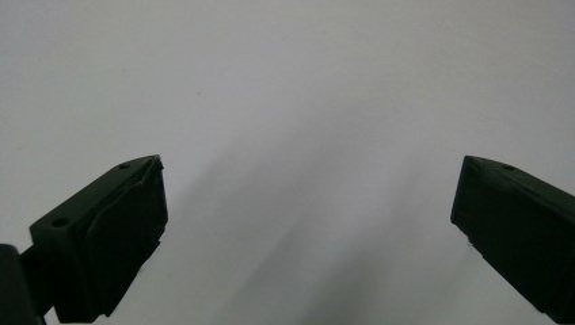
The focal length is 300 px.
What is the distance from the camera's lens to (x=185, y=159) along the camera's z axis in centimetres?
16.4

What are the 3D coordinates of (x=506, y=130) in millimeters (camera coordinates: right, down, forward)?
(114, -17, 153)

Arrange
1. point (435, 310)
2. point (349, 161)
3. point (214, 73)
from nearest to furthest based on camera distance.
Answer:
point (435, 310)
point (349, 161)
point (214, 73)

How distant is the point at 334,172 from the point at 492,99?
0.098 meters

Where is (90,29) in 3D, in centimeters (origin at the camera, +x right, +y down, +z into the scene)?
(-14.8, -10.1, 21.9)

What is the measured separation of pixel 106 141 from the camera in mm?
175

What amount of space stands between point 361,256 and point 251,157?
0.246 ft

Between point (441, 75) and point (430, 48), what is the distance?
0.021 m

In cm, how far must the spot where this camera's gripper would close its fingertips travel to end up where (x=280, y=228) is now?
4.1

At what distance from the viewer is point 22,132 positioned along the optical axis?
184 mm

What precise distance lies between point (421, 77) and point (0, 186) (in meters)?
0.252

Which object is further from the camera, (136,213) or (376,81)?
(376,81)

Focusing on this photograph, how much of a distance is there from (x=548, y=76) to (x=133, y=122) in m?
0.242

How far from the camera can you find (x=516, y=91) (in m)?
0.161

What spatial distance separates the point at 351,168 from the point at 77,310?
0.403ft

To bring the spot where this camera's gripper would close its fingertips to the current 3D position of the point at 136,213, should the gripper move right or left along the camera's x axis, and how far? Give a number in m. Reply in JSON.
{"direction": "left", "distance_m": 0.048}

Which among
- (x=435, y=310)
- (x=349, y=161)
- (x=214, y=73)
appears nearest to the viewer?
(x=435, y=310)

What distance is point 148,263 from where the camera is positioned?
5.61 inches

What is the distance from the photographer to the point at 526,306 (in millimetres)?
121

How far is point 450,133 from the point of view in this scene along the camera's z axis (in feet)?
0.508

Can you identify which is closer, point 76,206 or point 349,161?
point 76,206

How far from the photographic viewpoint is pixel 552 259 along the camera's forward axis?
65mm

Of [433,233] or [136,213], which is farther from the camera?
[433,233]

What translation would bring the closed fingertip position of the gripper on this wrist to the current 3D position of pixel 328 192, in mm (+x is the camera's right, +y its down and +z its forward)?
(11, 8, 35)

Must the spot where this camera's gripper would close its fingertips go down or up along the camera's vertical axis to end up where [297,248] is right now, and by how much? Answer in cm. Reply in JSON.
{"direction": "down", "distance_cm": 3.3}

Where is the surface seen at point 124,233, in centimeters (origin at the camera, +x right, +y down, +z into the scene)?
(-3.9, 1.7, 7.0)

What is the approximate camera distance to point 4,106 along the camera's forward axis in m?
0.195
